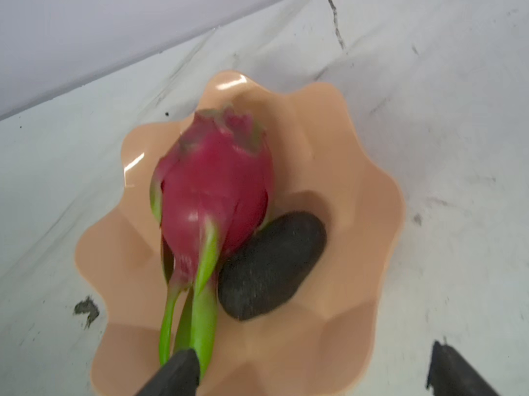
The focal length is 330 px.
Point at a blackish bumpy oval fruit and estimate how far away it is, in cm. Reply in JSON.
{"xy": [262, 273], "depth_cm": 23.9}
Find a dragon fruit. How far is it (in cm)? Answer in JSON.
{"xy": [214, 173], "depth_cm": 23.2}
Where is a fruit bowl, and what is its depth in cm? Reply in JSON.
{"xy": [292, 355], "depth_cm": 23.6}
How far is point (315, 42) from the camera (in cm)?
36.0
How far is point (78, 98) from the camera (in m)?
0.445
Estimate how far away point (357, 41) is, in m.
0.344
